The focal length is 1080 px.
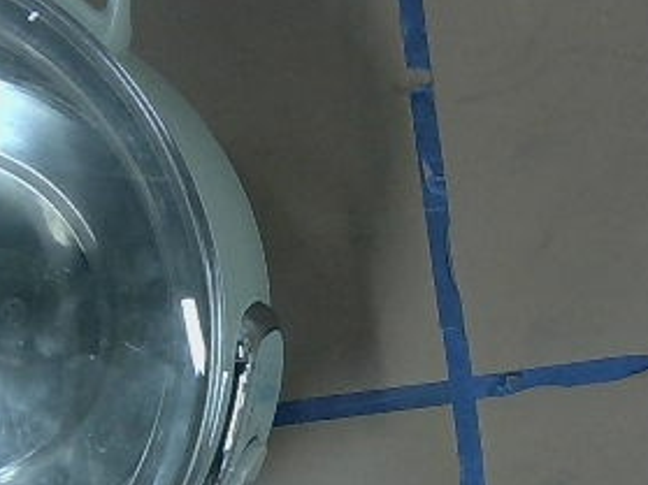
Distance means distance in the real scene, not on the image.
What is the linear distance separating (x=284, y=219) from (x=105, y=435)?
5.27 inches

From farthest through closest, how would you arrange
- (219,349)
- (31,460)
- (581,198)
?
(581,198)
(31,460)
(219,349)

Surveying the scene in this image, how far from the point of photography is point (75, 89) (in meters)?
0.336

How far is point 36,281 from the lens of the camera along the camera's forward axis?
1.170 ft

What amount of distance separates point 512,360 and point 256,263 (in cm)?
12.3

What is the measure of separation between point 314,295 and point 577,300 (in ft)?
0.358

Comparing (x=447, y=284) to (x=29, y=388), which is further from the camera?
(x=447, y=284)

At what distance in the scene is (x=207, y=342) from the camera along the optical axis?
32.8 centimetres

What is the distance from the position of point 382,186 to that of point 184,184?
0.467 ft

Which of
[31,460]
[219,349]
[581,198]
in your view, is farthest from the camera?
[581,198]

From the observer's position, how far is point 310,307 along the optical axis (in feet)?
1.477

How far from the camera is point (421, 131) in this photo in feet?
1.481

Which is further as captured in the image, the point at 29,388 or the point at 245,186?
the point at 245,186

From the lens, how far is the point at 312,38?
17.87 inches

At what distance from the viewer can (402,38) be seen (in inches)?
17.82

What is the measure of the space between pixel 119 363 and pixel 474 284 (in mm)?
162

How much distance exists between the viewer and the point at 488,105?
0.451 meters

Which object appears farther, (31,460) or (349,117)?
(349,117)

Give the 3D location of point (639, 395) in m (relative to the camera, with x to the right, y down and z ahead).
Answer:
(0.132, 0.064, 0.445)

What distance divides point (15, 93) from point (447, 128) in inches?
7.01

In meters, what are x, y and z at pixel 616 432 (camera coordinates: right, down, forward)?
(0.123, 0.080, 0.444)

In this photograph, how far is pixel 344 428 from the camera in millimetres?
448

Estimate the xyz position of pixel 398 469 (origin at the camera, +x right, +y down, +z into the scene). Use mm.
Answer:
(31, 96, 447)
